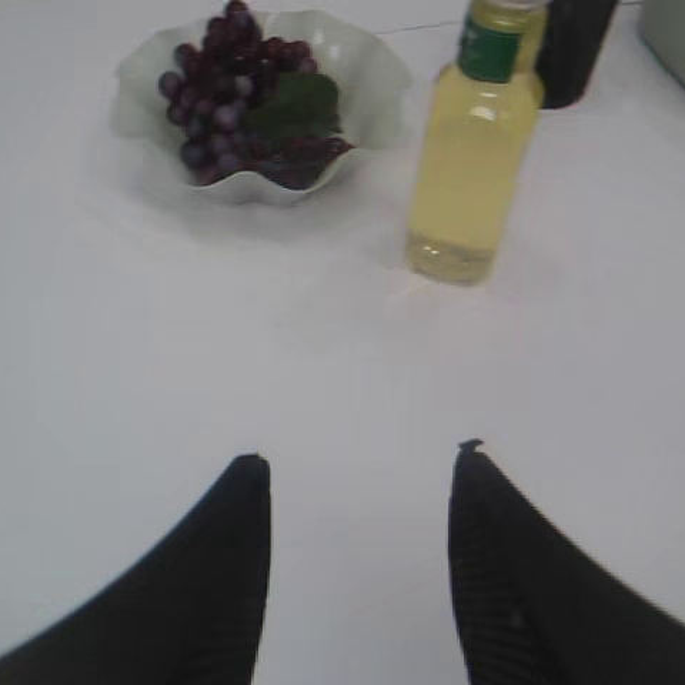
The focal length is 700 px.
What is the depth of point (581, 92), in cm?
59.0
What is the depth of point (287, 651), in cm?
32.4
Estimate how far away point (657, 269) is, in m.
0.477
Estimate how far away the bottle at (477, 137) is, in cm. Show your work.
Actual span ≈ 5.4 cm
Edge pixels: (427, 127), (526, 147)
Span in pixels = √((526 - 427)² + (147 - 127)²) = 101 px
Depth = focal length · actual span / span in pixels = 700 · 5.4 / 101 = 37.4 cm
